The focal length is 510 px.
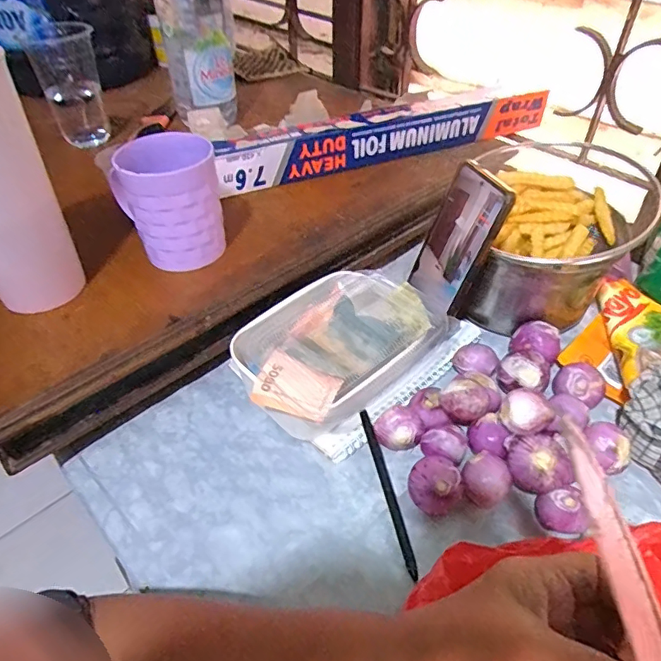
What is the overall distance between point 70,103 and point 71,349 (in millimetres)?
411

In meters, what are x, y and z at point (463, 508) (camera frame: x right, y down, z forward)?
(0.103, 0.138, 0.392)

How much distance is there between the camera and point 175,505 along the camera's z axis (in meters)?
0.395

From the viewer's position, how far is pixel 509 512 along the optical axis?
0.388m

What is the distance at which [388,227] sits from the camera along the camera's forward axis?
0.562m

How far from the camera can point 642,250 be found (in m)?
0.595

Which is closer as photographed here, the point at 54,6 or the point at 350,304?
the point at 350,304

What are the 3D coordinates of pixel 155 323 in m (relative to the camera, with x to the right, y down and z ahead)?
(-0.147, -0.006, 0.425)

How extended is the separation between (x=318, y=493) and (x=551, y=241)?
33.6 cm

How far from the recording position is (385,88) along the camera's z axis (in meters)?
0.870

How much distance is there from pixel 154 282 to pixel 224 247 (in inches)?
3.04

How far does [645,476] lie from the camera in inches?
16.07

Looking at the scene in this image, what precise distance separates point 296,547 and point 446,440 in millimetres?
142

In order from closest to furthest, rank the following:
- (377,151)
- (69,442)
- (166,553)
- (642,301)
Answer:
(166,553) < (69,442) < (642,301) < (377,151)

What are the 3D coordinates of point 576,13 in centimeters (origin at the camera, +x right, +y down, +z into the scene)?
(30.1, -38.9, 62.0)

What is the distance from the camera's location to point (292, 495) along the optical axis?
0.401m

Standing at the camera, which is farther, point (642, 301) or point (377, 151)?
point (377, 151)

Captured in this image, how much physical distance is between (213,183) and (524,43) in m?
0.500

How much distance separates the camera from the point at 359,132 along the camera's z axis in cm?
58.6

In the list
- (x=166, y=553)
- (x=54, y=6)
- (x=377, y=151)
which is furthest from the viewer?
(x=54, y=6)

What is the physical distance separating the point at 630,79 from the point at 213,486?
0.647 metres

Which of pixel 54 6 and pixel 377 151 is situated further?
pixel 54 6

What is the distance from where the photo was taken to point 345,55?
2.664ft
